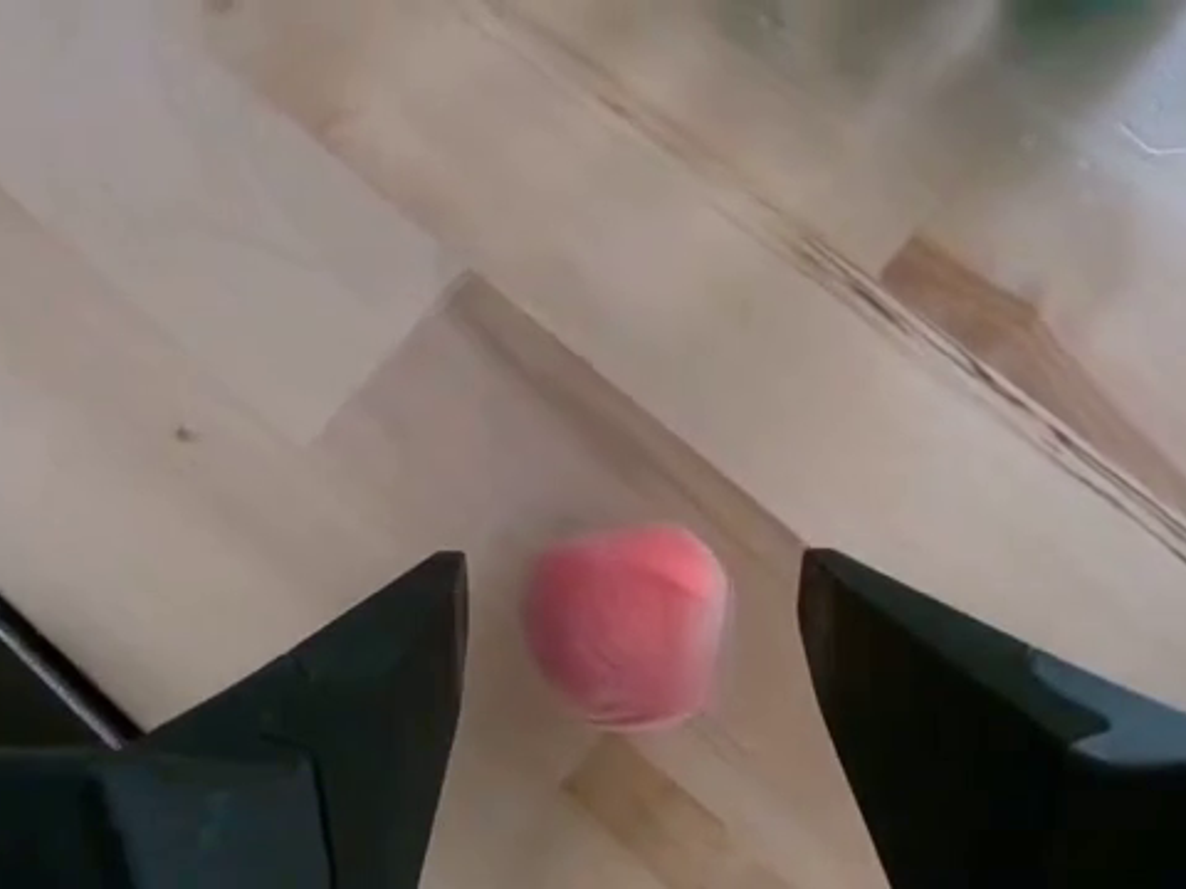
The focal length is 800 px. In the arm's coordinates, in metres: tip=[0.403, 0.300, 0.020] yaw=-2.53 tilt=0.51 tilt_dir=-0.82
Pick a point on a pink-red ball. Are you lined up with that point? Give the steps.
Pink-red ball: pixel (626, 621)
Spot straight below the gripper: (645, 583)
Gap right in the image ≈ -0.003 m
Gap up in the image ≈ -0.005 m
Image right, in the arm's axes = (cos(yaw), sin(yaw)) = (cos(-2.53), sin(-2.53)) = (-0.819, -0.574)
Image up, in the arm's axes = (-sin(yaw), cos(yaw)) = (0.574, -0.819)
Move = gap right · image right + gap up · image up = -0.003 · (-0.819, -0.574) + (-0.005) · (0.574, -0.819) = (0.000, 0.006) m
Goal = tip + move = (0.403, 0.300) + (0.000, 0.006) = (0.403, 0.306) m
Length of the move = √(0.000² + 0.006²) = 0.006 m
Lined up (within 0.02 m)? 0.006 < 0.02, so yes
